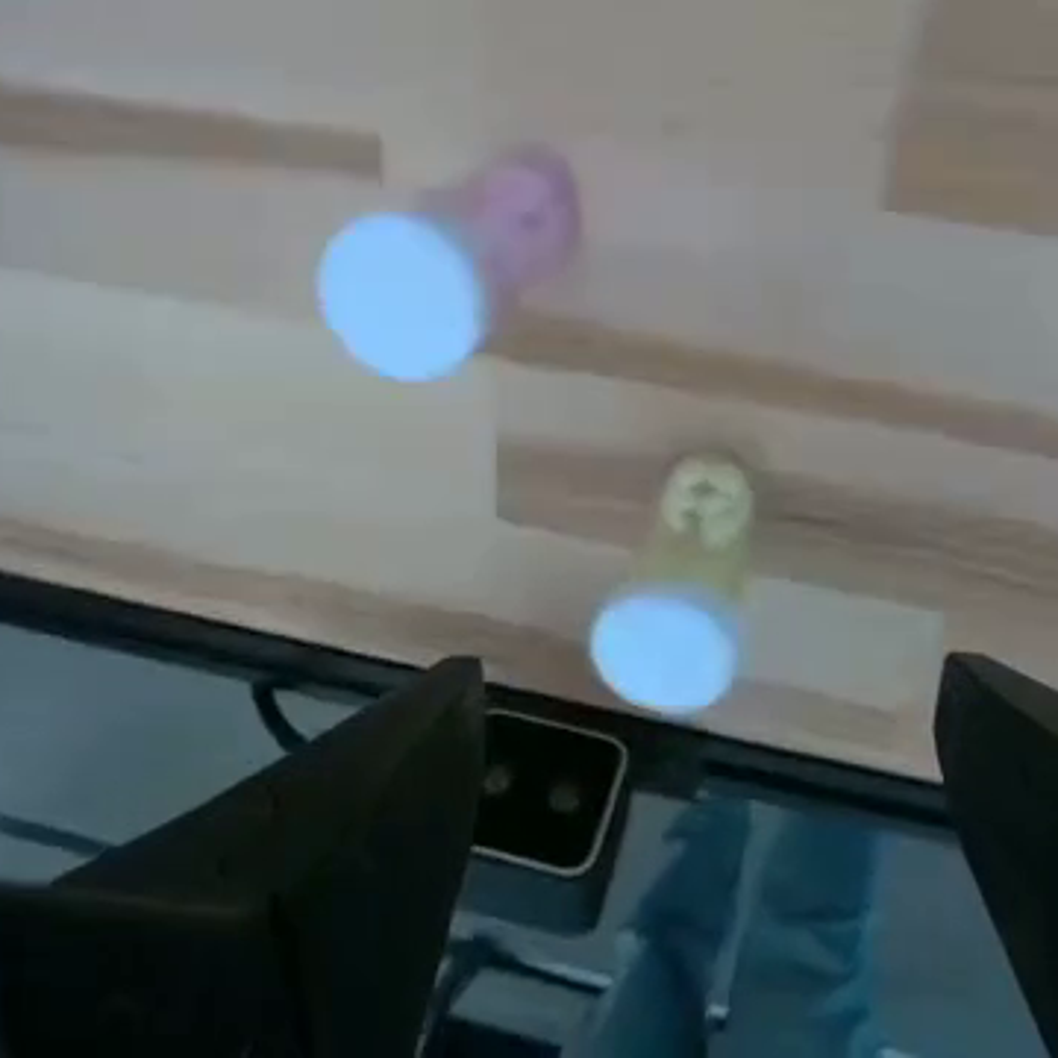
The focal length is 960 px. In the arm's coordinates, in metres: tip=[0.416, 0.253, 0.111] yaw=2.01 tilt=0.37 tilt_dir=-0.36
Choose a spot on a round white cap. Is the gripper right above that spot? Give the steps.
Round white cap: pixel (401, 283)
Going straight down, the gripper lands at: (814, 337)
Error right in the picture ≈ -0.057 m
Error up in the picture ≈ 0.028 m
Picture right, in the arm's axes = (cos(yaw), sin(yaw)) = (cos(2.01), sin(2.01)) = (-0.425, 0.905)
Picture up, in the arm's axes = (-sin(yaw), cos(yaw)) = (-0.905, -0.425)
Move = error right × picture right + error up × picture up = -0.057 × (-0.425, 0.905) + 0.028 × (-0.905, -0.425) = (-0.001, -0.063) m
Goal = tip + move = (0.416, 0.253) + (-0.001, -0.063) = (0.415, 0.190) m
Length of the move = √((-0.001)² + (-0.063)²) = 0.063 m
Lined up (within 0.02 m)? 0.063 ≥ 0.02, so no
